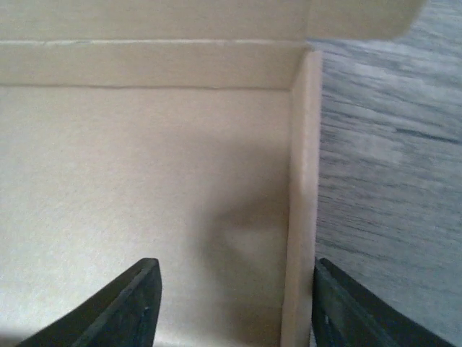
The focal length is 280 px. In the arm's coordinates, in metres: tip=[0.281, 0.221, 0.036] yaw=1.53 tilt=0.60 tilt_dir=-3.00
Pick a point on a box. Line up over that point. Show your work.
Box: at (161, 122)
Spot straight below the gripper: (240, 263)
Error right in the image ≈ -0.037 m
Error up in the image ≈ 0.063 m
Image right, in the arm's axes = (cos(yaw), sin(yaw)) = (cos(1.53), sin(1.53)) = (0.041, 0.999)
Image up, in the arm's axes = (-sin(yaw), cos(yaw)) = (-0.999, 0.041)
Move = error right × image right + error up × image up = -0.037 × (0.041, 0.999) + 0.063 × (-0.999, 0.041) = (-0.064, -0.034) m
Target = tip + move = (0.281, 0.221) + (-0.064, -0.034) = (0.217, 0.187) m
Length of the move = √((-0.064)² + (-0.034)²) = 0.072 m
Lined up to begin with (within 0.02 m)? 0.072 ≥ 0.02, so no
